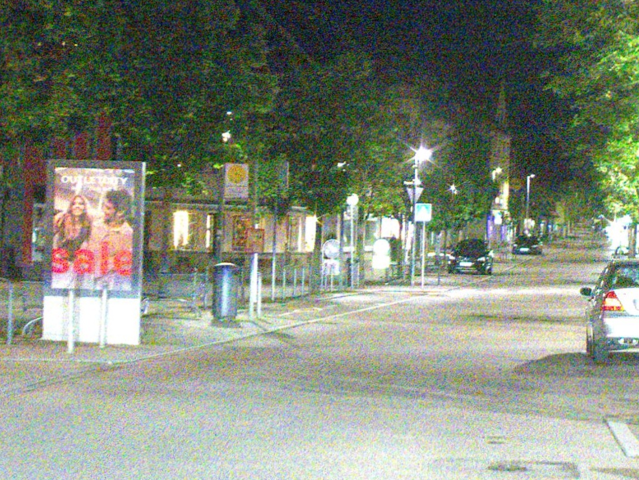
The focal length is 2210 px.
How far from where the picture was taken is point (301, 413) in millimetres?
20005

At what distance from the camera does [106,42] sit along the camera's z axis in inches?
1209

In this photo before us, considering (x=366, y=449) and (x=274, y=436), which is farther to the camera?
(x=274, y=436)

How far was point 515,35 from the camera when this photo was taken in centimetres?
4216

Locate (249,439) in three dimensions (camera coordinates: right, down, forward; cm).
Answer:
(-55, 155, 1733)

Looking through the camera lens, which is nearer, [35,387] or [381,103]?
[35,387]

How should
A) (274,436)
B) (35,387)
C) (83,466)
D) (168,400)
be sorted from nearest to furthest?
(83,466) → (274,436) → (168,400) → (35,387)

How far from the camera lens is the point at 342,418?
19.6m

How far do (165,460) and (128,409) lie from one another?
4868 mm

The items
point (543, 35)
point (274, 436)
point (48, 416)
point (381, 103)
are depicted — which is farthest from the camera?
point (381, 103)

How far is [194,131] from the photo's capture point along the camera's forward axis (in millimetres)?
44052

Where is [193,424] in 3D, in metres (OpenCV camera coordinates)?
(-1.06, 1.55, 18.70)

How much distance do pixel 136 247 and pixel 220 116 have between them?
11.3 m

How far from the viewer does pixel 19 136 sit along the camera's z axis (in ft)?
104

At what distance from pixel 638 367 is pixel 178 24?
16.2 m

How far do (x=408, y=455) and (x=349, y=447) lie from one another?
0.67m

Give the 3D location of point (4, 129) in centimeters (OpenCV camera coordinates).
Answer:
(-451, -157, 3163)

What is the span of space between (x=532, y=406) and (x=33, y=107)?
1176cm

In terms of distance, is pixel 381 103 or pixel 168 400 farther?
pixel 381 103

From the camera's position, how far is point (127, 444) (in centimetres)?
1668

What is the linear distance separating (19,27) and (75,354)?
4663mm

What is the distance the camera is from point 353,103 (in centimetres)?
6346

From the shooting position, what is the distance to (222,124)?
143ft
